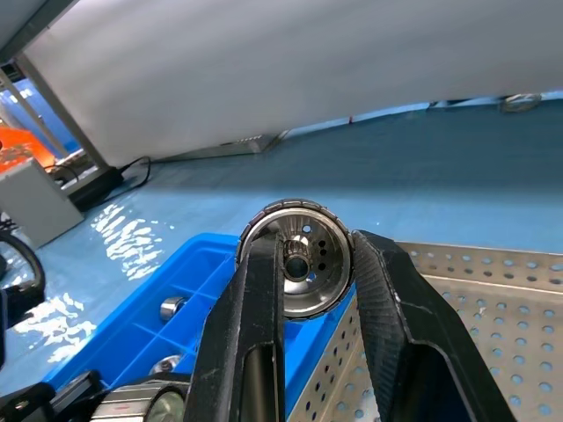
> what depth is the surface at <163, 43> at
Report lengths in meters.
0.698
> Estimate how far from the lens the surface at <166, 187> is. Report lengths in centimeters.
79.7
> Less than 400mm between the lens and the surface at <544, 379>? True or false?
True.
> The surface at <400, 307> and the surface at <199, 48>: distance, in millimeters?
715
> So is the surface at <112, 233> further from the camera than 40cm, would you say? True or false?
True.
